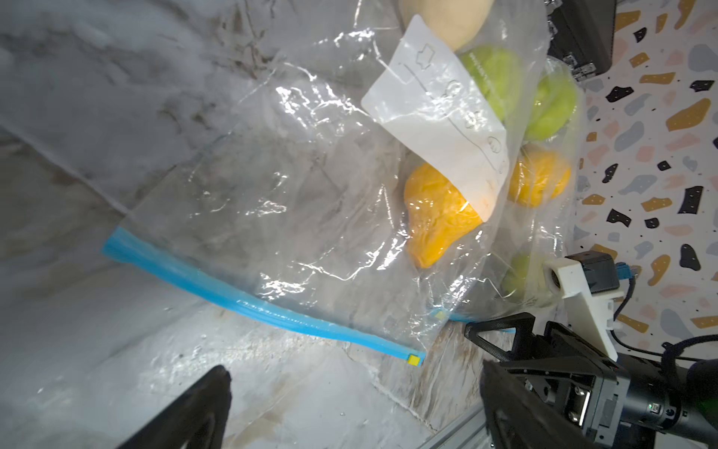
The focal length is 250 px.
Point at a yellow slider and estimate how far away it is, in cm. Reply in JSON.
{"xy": [415, 360], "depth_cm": 25.2}
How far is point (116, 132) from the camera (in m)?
0.115
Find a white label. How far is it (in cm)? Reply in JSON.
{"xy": [438, 116], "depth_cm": 16.3}
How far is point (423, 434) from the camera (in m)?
0.277
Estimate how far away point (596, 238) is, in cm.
60.3
